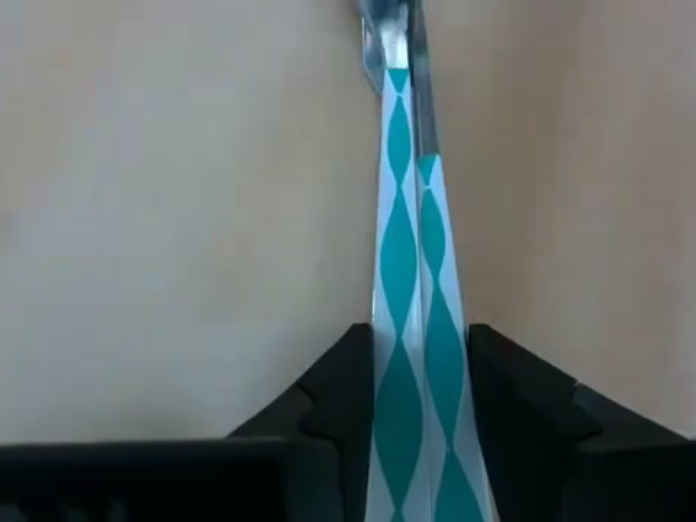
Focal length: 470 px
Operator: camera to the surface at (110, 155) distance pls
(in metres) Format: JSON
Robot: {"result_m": 0.112}
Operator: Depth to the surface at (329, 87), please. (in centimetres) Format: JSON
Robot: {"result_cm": 12.0}
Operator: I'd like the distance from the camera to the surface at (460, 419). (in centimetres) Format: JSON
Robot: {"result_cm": 9.8}
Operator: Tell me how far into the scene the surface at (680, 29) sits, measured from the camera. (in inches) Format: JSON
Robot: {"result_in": 5.2}
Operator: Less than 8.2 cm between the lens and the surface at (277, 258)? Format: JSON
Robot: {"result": false}
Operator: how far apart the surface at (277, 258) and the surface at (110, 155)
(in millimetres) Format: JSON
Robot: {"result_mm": 45}
